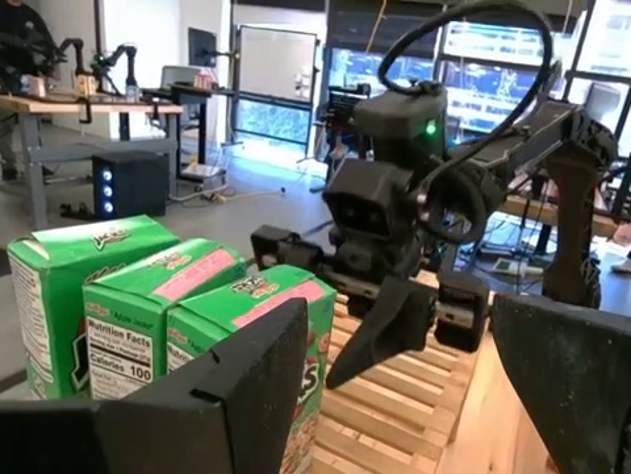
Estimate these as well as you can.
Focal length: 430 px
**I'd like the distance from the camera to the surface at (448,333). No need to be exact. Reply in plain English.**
29 centimeters.

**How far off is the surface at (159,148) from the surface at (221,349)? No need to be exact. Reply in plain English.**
roughly 372 centimeters

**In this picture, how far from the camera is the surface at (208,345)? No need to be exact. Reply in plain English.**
That's 17 centimeters.

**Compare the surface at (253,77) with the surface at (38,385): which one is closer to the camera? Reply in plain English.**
It looks like the surface at (38,385) is nearer.

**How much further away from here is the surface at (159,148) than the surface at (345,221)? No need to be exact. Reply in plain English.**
Around 321 centimeters deeper.

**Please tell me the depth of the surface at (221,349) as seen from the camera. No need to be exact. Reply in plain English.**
Roughly 8 centimeters from the viewpoint.

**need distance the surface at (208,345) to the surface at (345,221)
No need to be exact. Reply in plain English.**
16 centimeters or so.

